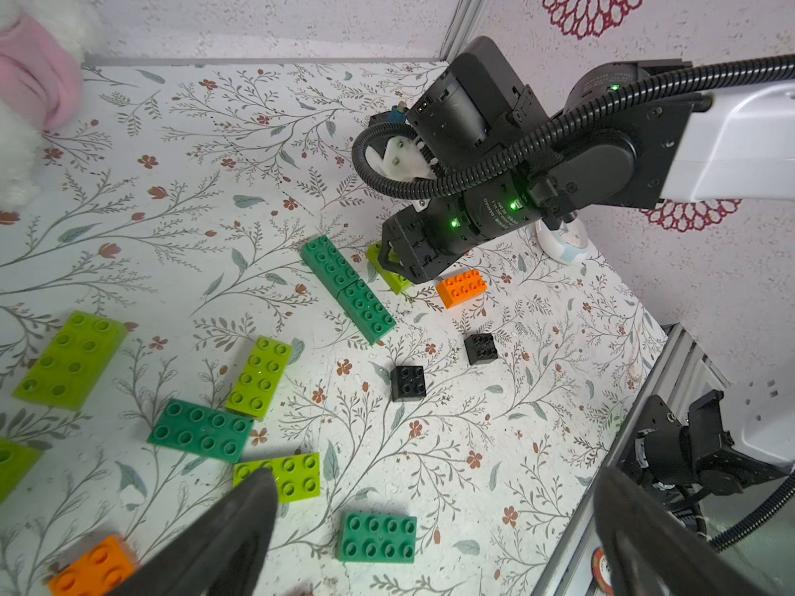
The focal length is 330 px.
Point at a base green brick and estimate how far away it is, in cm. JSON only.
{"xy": [379, 537], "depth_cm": 28.3}
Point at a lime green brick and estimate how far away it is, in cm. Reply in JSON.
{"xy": [250, 400], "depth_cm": 28.6}
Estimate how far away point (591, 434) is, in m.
0.46
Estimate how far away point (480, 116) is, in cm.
22.1
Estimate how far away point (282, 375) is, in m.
0.32
